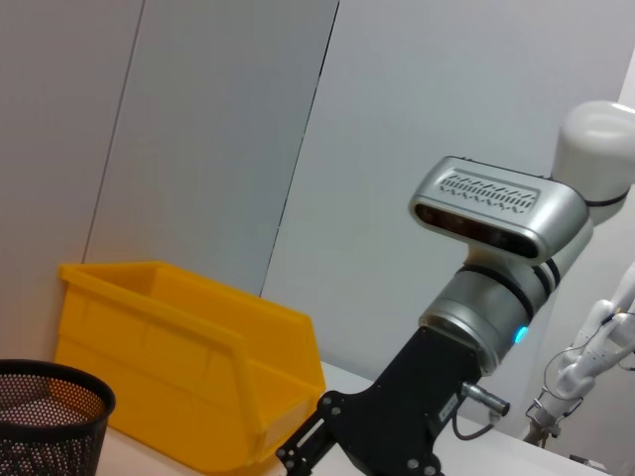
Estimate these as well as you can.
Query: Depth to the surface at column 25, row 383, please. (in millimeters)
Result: approx. 345 mm
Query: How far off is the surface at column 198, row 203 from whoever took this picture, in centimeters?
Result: approx. 68.7 cm
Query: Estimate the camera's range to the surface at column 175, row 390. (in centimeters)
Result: approx. 47.7 cm
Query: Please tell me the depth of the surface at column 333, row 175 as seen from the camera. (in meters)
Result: approx. 0.883 m
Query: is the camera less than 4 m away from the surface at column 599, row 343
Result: yes
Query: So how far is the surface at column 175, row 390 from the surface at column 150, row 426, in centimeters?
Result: approx. 4.2 cm
